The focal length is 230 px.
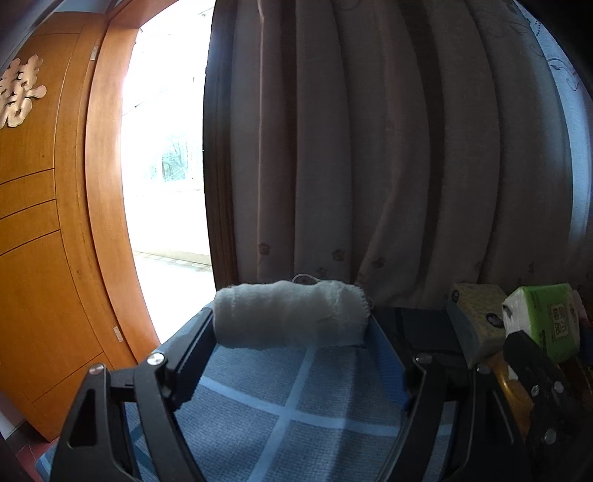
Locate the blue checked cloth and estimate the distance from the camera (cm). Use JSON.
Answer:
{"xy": [289, 400], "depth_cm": 17.2}

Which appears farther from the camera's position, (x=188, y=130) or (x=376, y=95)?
(x=188, y=130)

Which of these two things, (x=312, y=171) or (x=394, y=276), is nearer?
(x=312, y=171)

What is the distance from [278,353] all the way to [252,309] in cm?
15.4

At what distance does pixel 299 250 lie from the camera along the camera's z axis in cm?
31.2

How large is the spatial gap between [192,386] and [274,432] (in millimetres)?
117

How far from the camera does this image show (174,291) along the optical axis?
1.865 meters

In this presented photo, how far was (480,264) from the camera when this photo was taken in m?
0.245

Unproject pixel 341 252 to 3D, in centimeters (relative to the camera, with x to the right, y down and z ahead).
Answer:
(7.0, -0.1, 30.5)

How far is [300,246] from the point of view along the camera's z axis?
0.309 m

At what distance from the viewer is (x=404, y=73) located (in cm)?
17.3

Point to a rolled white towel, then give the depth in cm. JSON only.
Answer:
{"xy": [289, 315], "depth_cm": 10.2}

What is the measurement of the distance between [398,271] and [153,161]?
125.89 inches

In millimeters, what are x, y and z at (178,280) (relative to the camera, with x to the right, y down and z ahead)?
(-1138, 271, 2094)

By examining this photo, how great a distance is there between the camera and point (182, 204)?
2458 mm

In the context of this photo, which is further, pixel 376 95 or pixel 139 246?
pixel 139 246

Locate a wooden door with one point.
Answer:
(48, 223)

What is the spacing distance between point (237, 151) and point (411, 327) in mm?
373

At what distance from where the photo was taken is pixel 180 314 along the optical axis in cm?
154.4

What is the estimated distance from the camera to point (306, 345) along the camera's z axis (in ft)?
0.340
